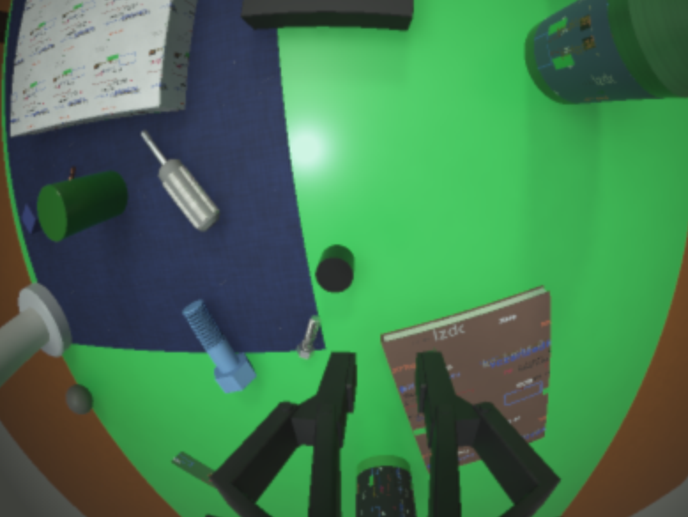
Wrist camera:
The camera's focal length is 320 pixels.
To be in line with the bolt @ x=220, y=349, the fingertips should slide 12.6 centimetres left.
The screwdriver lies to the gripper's left.
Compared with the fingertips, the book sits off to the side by 8.0 centimetres right.
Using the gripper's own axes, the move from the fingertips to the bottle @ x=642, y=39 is 10.7 centimetres right, 15.4 centimetres up and 1.2 centimetres back.
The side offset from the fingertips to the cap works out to 3.2 centimetres left.
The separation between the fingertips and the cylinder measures 21.5 centimetres.
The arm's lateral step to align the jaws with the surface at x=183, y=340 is 17.8 centimetres left.
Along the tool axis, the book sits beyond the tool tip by 8.3 centimetres.
